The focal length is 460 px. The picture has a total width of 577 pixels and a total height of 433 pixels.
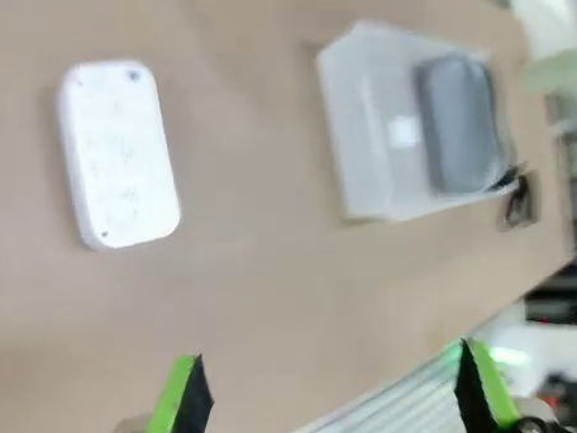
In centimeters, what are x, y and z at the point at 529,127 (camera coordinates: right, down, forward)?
(49.9, -18.7, 85.1)

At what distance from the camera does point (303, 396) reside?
45.4 cm

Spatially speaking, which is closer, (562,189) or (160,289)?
(160,289)

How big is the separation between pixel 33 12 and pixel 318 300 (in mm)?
393

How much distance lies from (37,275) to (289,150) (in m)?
0.273

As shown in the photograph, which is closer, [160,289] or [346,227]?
[160,289]

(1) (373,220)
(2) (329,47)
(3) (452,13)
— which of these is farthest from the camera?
(3) (452,13)

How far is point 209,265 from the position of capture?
16.02 inches

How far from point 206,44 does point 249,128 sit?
3.69 inches

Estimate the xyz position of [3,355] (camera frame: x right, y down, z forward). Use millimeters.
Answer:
(-219, 105, 293)

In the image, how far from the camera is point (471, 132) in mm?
568

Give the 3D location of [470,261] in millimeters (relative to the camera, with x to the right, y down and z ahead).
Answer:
(275, 68, 656)

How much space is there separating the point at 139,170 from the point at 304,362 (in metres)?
0.260

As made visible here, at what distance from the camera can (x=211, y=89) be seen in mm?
422

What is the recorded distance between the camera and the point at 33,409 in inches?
11.86

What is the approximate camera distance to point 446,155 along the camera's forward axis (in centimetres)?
59.4

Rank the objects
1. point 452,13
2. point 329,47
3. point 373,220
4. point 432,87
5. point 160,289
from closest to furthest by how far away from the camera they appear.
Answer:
point 160,289
point 329,47
point 373,220
point 432,87
point 452,13

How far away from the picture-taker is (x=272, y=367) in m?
0.436

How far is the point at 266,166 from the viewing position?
45.2cm

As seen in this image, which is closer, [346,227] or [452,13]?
[346,227]

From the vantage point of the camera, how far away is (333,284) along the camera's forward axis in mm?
491

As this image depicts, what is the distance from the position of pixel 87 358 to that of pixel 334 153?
33.2cm

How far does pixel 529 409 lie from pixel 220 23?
1.422 ft
